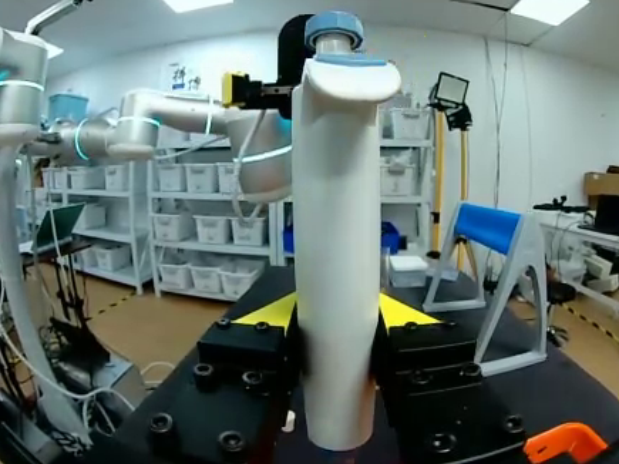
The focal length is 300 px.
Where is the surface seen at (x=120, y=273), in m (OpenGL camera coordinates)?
(-1.955, -0.500, -2.647)

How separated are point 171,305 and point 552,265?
3.586 meters

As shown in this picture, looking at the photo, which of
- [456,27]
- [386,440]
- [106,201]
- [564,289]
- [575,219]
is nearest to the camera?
[386,440]

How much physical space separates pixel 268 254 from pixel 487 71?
8.924 ft

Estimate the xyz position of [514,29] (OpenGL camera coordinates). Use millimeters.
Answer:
(2002, 1936, -1924)

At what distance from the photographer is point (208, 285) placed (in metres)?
2.408

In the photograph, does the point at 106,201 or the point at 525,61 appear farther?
the point at 106,201

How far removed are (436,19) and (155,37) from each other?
2975mm

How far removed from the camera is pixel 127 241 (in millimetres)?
2505

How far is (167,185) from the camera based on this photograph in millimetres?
2402

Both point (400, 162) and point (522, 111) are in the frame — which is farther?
point (522, 111)

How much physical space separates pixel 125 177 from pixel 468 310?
9.162 feet

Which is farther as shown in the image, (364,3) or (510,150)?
(510,150)

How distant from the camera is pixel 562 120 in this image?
7.376 feet

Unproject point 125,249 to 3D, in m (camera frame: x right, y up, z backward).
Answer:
(-1.999, -0.262, -2.837)

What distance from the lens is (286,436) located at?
0.324 m

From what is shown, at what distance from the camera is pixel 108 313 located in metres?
2.043

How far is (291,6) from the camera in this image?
2111 millimetres

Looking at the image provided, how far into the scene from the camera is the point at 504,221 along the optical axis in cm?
41.4

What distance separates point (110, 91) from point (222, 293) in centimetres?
284.1

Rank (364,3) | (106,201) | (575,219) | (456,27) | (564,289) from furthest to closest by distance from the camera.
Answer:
(106,201) → (456,27) → (364,3) → (575,219) → (564,289)

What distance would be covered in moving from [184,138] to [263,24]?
4.622ft

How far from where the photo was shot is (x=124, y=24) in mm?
2094
